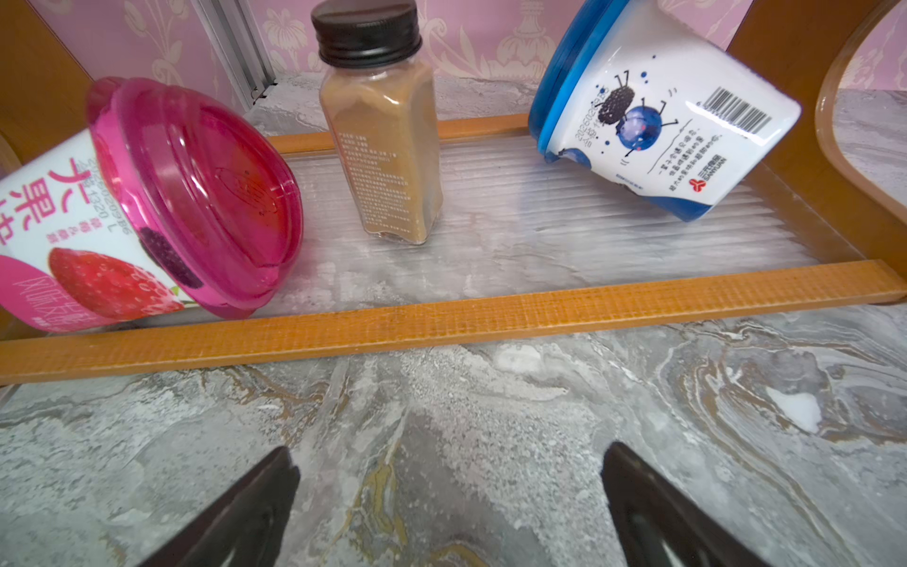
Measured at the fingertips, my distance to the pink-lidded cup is 13.2 centimeters.
